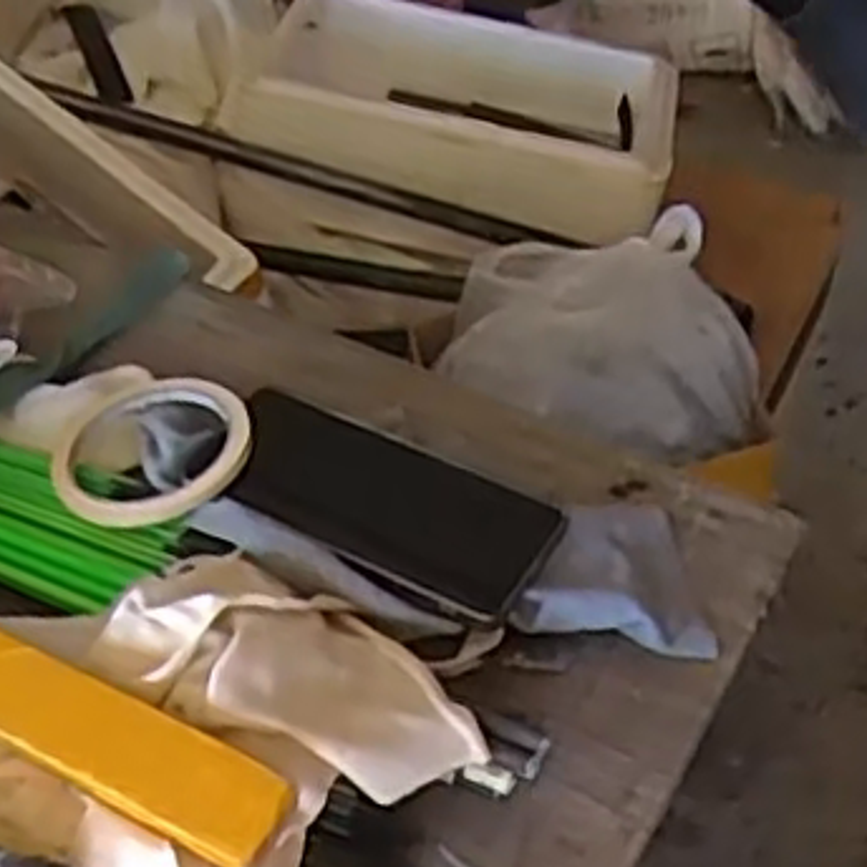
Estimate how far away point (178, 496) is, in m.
0.648
